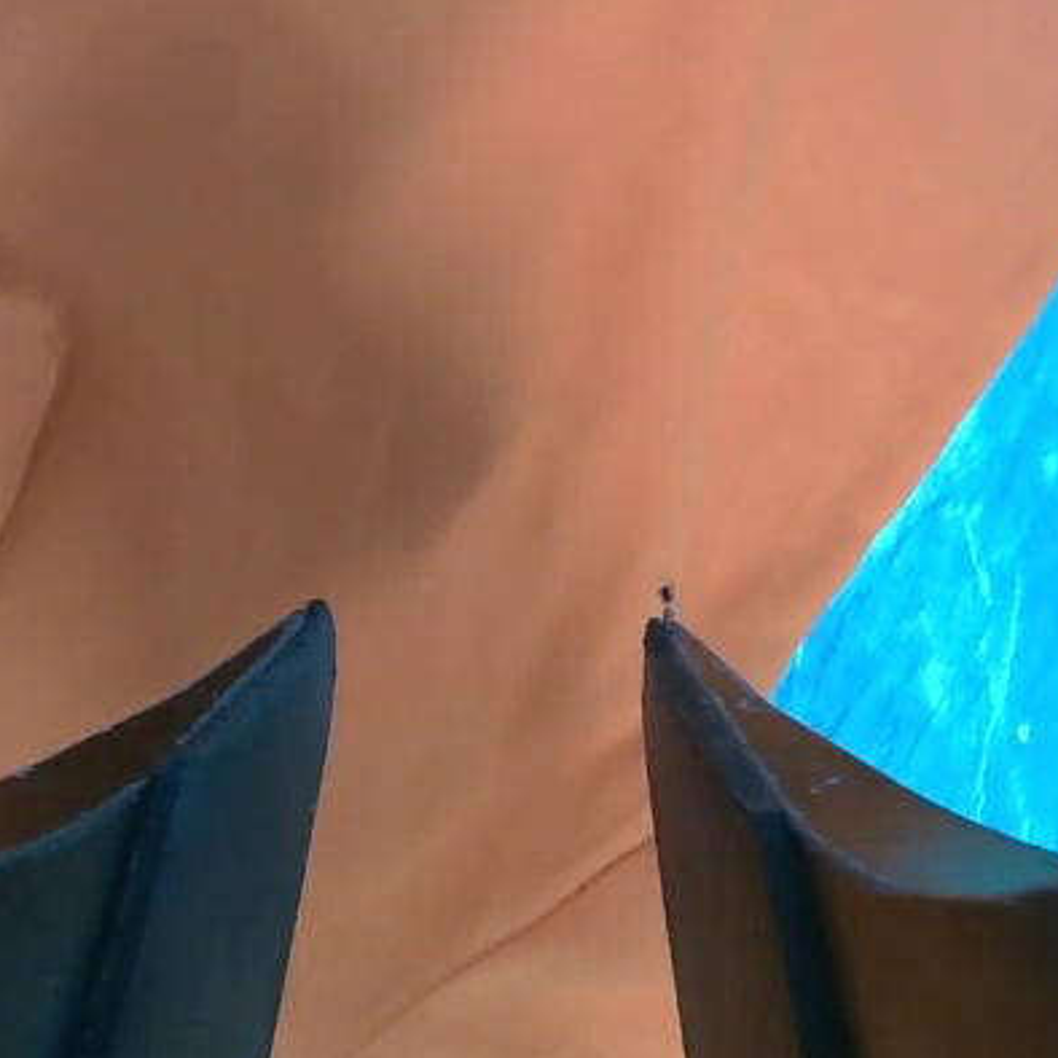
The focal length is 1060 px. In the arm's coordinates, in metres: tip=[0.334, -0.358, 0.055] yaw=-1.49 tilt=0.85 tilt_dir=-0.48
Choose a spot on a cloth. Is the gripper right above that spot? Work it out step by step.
Cloth: at (522, 245)
Going straight down, the gripper lands at: (380, 580)
Offset right in the picture ≈ 0.027 m
Offset up in the picture ≈ 0.056 m
Picture right, in the arm's axes = (cos(yaw), sin(yaw)) = (cos(-1.49), sin(-1.49)) = (0.081, -0.997)
Picture up, in the arm's axes = (-sin(yaw), cos(yaw)) = (0.997, 0.081)
Move = offset right * picture right + offset up * picture up = 0.027 * (0.081, -0.997) + 0.056 * (0.997, 0.081) = (0.058, -0.022) m
Target = tip + move = (0.334, -0.358) + (0.058, -0.022) = (0.392, -0.380) m
Distance to move = sqrt(0.058^2 + (-0.022)^2) = 0.062 m
Lined up (within 0.02 m)? 0.062 >= 0.02, so no
